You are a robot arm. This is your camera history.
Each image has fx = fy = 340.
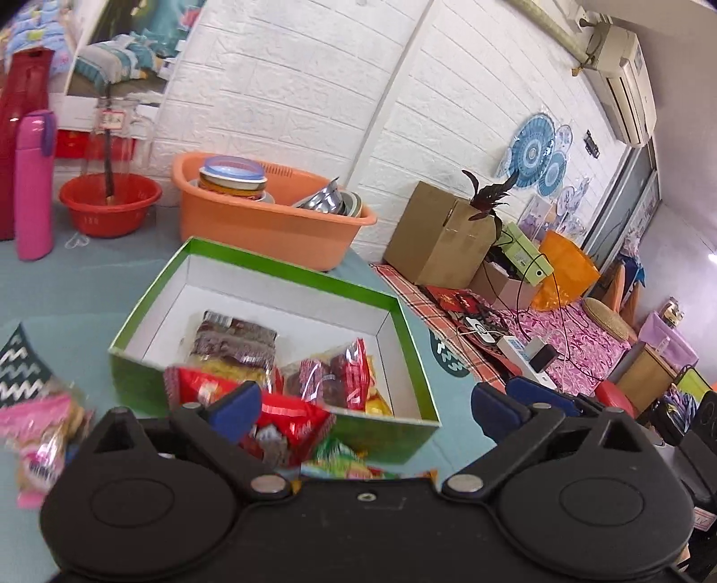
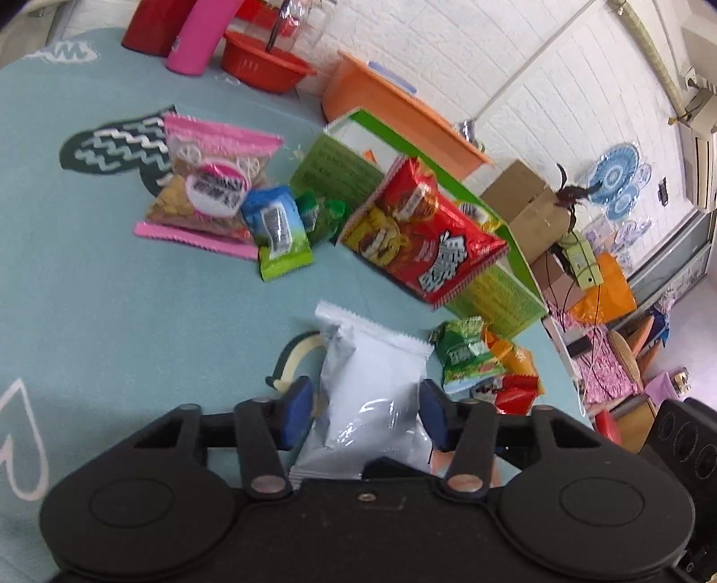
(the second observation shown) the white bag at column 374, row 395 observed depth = 14.7 centimeters
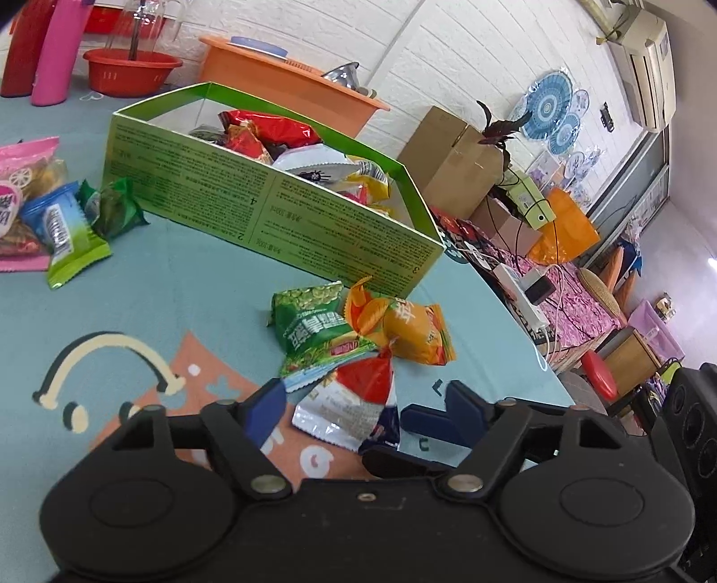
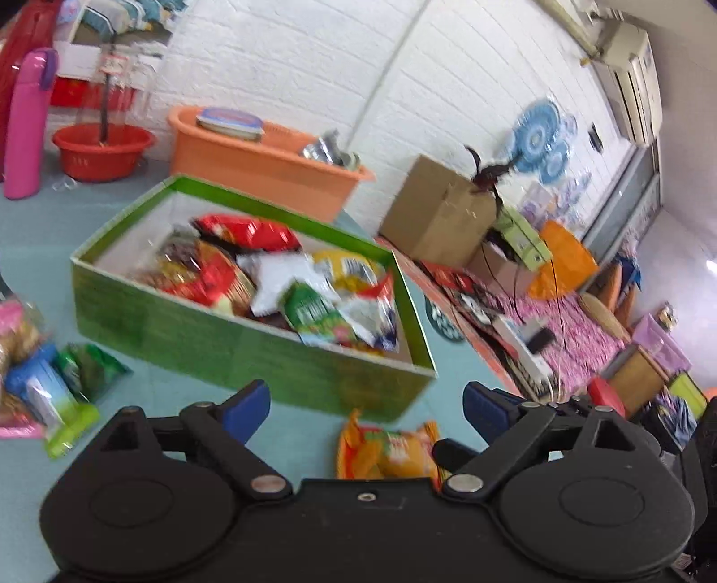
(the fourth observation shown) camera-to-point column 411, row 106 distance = 69.4 centimeters
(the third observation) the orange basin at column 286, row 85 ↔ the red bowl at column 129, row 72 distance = 24.4 centimeters
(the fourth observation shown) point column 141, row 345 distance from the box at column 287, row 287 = 11.6 centimeters
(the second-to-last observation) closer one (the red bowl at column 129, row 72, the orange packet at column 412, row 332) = the orange packet
